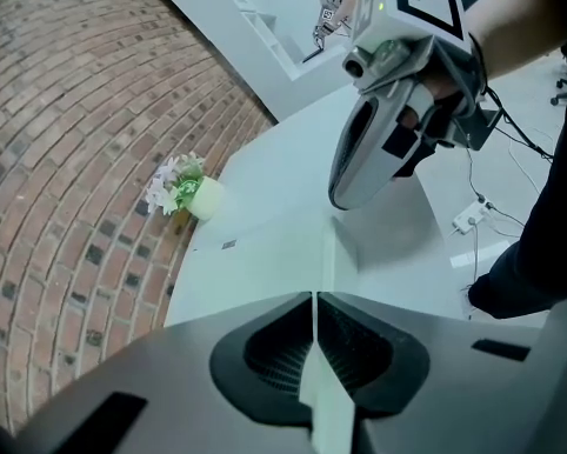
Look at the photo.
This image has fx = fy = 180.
how far is the surface at (369, 132) from the surface at (194, 134) in real life
I need it in cm. 77.4
Say the depth of the surface at (213, 74). I need it in cm. 77.4
Need depth of the surface at (244, 154) from the camera. I need it in cm. 63.6
Find the distance between the surface at (238, 186) and the surface at (213, 74). I need it in cm. 81.5
Find the depth of the surface at (194, 134). I need it in cm. 66.0
Quick one: depth of the surface at (369, 132)? I need it in cm. 10.1
Is the distance from the camera to the surface at (238, 186) smaller than the distance from the camera to the surface at (399, 268)? no
